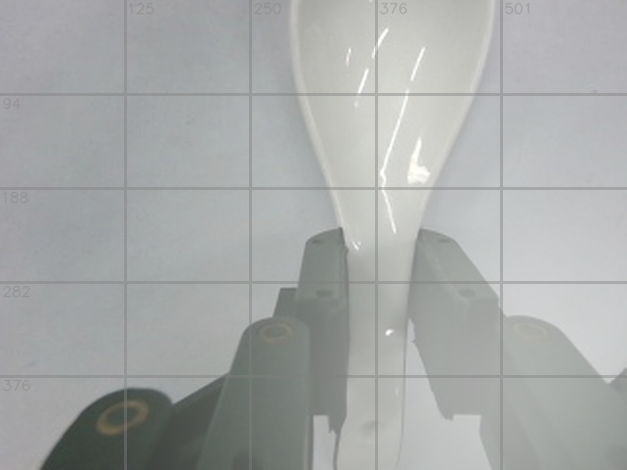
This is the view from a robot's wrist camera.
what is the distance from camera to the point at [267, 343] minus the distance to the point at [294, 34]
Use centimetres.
About -3.5 cm.

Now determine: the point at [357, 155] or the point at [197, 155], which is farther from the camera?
That would be the point at [197, 155].

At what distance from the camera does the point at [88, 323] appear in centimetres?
I'd estimate 11.2 cm.

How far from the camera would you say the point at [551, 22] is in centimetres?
The camera is 9.9 cm from the point at [551, 22].

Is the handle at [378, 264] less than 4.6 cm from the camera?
no

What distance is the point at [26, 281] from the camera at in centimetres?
Approximately 11.1 cm.

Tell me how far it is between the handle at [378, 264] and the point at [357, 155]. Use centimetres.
About 2.2 cm apart.

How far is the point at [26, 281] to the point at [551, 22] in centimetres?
It comes to 14.4 cm.

